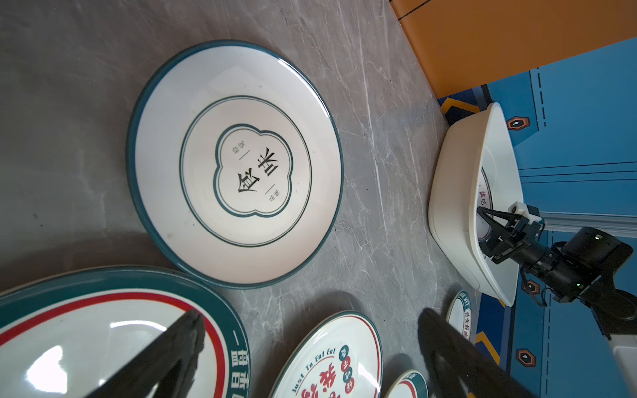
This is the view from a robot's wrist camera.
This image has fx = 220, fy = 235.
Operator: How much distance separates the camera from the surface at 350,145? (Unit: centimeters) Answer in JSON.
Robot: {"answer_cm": 31.2}
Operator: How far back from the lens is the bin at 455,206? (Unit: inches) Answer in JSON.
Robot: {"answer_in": 15.9}
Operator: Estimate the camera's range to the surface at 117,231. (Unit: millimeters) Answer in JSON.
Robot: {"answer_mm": 156}
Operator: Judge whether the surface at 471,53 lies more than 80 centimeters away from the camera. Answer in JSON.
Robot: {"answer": false}
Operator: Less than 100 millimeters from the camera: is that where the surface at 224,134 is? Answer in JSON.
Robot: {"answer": false}
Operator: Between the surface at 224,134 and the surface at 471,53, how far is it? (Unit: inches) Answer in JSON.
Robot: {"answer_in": 19.6}
